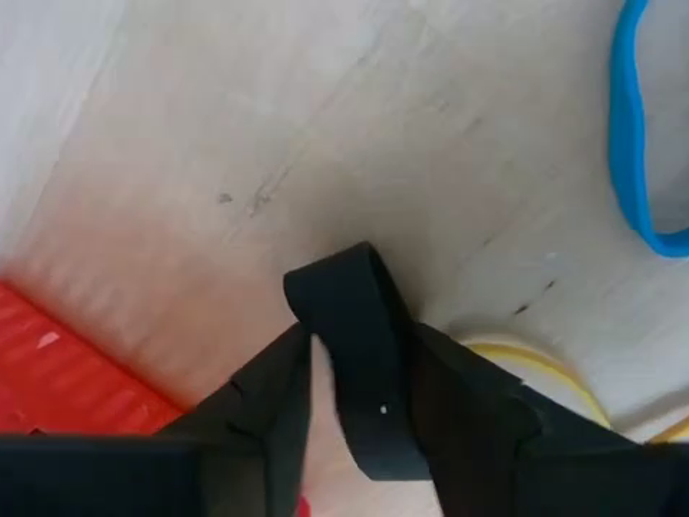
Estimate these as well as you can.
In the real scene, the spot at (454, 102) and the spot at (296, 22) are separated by 1.3 in, point to point.
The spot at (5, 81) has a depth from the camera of 4.3 in.
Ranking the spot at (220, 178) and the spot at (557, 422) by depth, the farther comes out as the spot at (220, 178).
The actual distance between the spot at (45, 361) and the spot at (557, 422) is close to 4.7 in.
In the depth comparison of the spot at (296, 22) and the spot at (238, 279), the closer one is the spot at (296, 22).
